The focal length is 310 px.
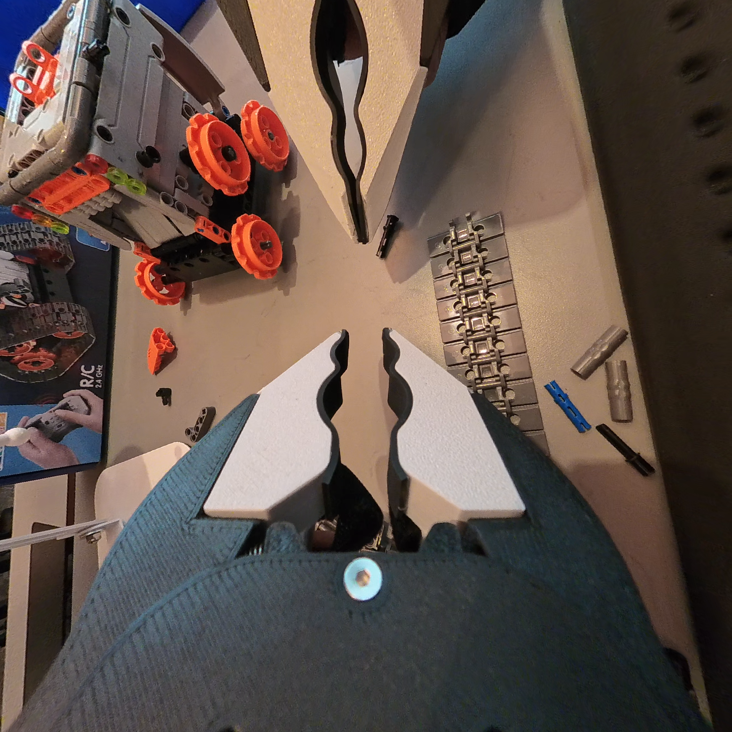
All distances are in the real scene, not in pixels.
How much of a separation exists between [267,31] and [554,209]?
0.137 metres

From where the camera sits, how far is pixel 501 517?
62mm

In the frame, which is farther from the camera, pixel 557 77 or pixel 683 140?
pixel 557 77

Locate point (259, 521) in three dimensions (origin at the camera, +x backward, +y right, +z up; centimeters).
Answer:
(-6.2, -2.2, -3.1)

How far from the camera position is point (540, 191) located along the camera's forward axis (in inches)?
5.88

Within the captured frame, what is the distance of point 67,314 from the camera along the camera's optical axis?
29.3 centimetres

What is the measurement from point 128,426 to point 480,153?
14.42 inches

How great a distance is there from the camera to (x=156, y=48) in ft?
0.533

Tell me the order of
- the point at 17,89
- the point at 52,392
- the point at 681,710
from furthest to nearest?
the point at 52,392
the point at 17,89
the point at 681,710

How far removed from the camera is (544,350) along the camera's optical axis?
0.472 feet

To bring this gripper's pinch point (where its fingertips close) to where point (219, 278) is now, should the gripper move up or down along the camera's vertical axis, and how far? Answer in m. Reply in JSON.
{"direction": "up", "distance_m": 0.057}

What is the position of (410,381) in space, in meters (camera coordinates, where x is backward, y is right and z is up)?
(-0.100, 0.014, -0.005)

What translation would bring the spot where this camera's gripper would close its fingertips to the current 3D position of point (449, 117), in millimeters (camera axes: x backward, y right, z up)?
(-22, 47, 124)

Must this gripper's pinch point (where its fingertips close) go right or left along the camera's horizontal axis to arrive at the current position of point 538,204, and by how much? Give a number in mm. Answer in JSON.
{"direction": "right", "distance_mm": 84}

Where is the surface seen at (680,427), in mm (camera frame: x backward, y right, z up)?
(-110, 113, -22)

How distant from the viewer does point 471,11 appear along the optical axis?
15.9cm

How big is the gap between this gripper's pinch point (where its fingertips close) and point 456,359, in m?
0.050

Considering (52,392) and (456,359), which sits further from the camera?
(52,392)

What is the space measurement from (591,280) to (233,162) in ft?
0.666

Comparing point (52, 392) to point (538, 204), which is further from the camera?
point (52, 392)

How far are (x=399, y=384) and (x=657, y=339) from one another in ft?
0.331

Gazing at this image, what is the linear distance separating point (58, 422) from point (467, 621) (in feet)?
1.259

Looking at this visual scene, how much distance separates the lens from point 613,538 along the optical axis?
0.127m

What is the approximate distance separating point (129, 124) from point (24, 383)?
25.5cm

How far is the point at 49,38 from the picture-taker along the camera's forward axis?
0.538ft

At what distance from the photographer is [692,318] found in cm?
10.7

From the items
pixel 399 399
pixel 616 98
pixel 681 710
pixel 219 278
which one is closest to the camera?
pixel 681 710
